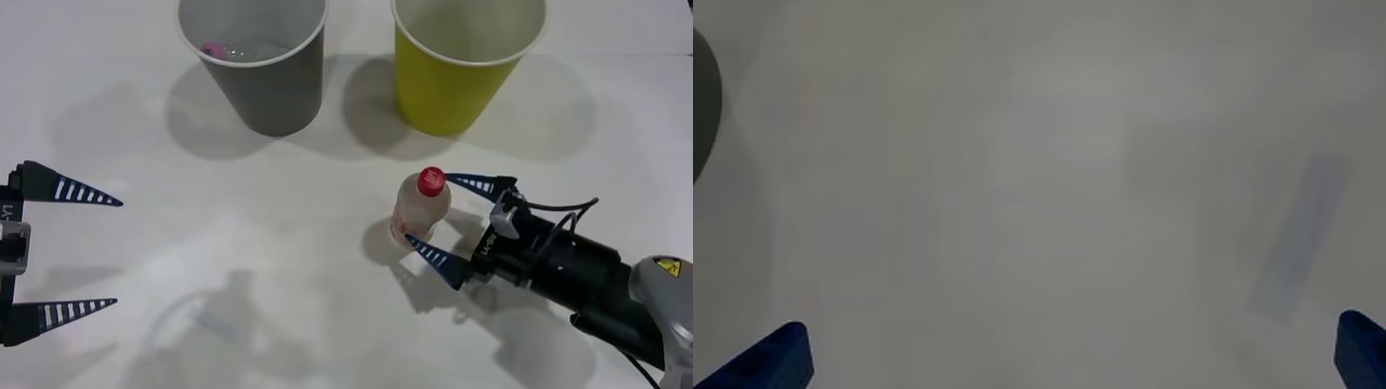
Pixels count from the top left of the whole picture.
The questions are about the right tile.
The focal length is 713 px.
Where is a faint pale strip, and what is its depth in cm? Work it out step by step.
Location: (1298, 232)
Endpoints: (1266, 315), (1335, 157)
Span in pixels = √((1335 - 1266)² + (315 - 157)²) = 172 px
Actual span ≈ 8.2 cm
Depth = focal length × actual span / span in pixels = 713 × 8.2 / 172 = 34.0 cm
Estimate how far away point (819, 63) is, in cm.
41.7
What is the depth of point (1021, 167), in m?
0.37
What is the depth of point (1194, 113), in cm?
35.8
